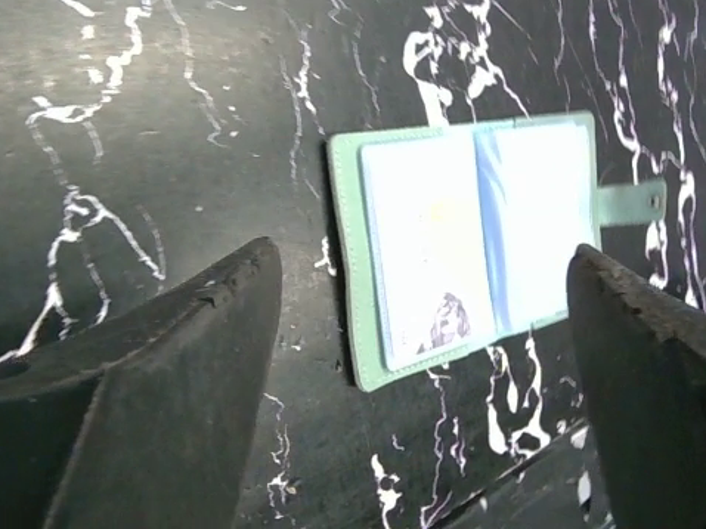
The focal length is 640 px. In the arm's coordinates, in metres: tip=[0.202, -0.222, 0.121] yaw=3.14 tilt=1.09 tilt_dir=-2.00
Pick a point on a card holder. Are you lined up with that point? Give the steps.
Card holder: pixel (545, 204)
Spot straight below the gripper: (242, 242)
Error right in the picture ≈ 0.147 m
Error up in the picture ≈ 0.016 m
Picture right, in the arm's axes = (cos(yaw), sin(yaw)) = (cos(3.14), sin(3.14)) = (-1.000, 0.002)
Picture up, in the arm's axes = (-sin(yaw), cos(yaw)) = (-0.002, -1.000)
Move = error right × picture right + error up × picture up = 0.147 × (-1.000, 0.002) + 0.016 × (-0.002, -1.000) = (-0.147, -0.016) m
New position = tip + move = (0.202, -0.222) + (-0.147, -0.016) = (0.055, -0.238) m
Distance to move = √((-0.147)² + (-0.016)²) = 0.148 m
Lined up (within 0.02 m)? 0.148 ≥ 0.02, so no
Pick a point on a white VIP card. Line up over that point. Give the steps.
White VIP card: pixel (418, 175)
Spot straight below the gripper: (242, 242)
Error right in the picture ≈ 0.072 m
Error up in the picture ≈ 0.027 m
Picture right, in the arm's axes = (cos(yaw), sin(yaw)) = (cos(3.14), sin(3.14)) = (-1.000, 0.002)
Picture up, in the arm's axes = (-sin(yaw), cos(yaw)) = (-0.002, -1.000)
Move = error right × picture right + error up × picture up = 0.072 × (-1.000, 0.002) + 0.027 × (-0.002, -1.000) = (-0.072, -0.027) m
New position = tip + move = (0.202, -0.222) + (-0.072, -0.027) = (0.130, -0.249) m
Distance to move = √((-0.072)² + (-0.027)²) = 0.077 m
Lined up before moving (within 0.02 m)? 0.077 ≥ 0.02, so no
